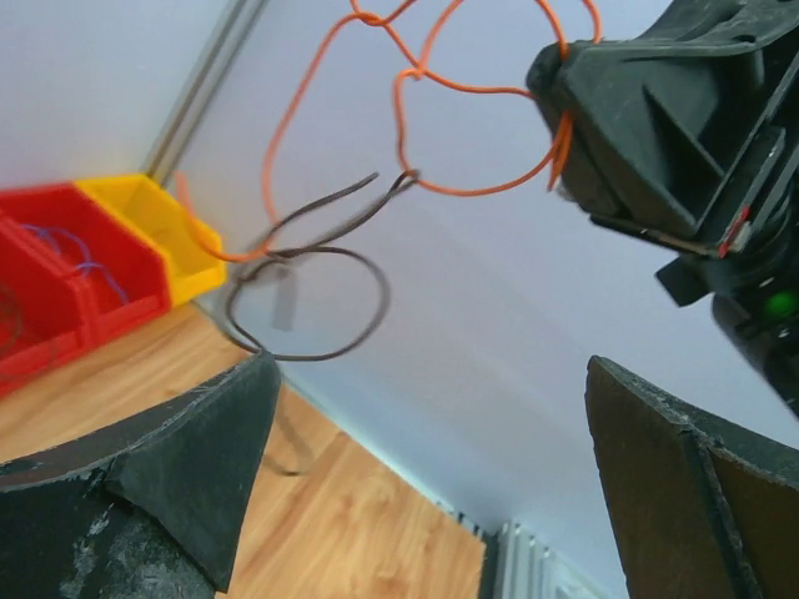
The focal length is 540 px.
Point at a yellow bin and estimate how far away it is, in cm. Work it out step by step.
Pixel: (131, 199)
Opposite edges: (114, 177), (205, 291)
Size in pixels = sqrt((205 - 114)^2 + (291 - 177)^2) = 146 px
Actual size: about 18.7 cm
Distance from the camera = focal length * actual size / size in pixels = 540 * 18.7 / 146 = 69.2 cm
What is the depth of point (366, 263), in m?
0.748
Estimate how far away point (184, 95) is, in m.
0.699
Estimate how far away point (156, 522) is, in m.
0.085
